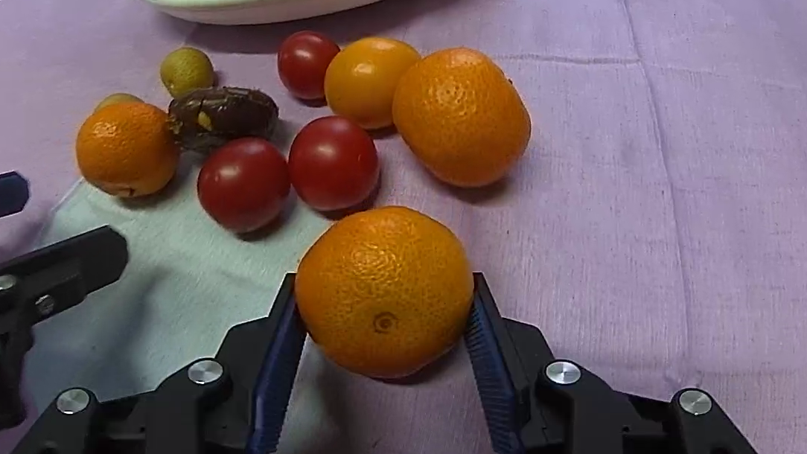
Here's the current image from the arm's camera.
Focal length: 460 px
Prompt: Dragging the dark date at (224, 119) to the left in the image: away from the centre or toward the centre? Return JSON.
Response: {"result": "away from the centre"}

Prompt: If fog creeps into the image from the bottom edge, which of the orange mandarin at (383, 292) or the dark date at (224, 119) is swallowed first? Return JSON.
Response: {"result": "the orange mandarin"}

Prompt: If the orange mandarin at (383, 292) were picked up and set down right beside the orange tomato at (371, 80), would it have moved mostly toward the camera or away from the camera? Return JSON.
Response: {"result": "away from the camera"}

Prompt: If the camera were pointing due north, would the dark date at (224, 119) be east or west of the orange mandarin at (383, 292)? Return JSON.
Response: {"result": "west"}

Prompt: Of the dark date at (224, 119) and the orange mandarin at (383, 292), is the orange mandarin at (383, 292) the one that isn't nearer the camera? Return JSON.
Response: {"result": "no"}

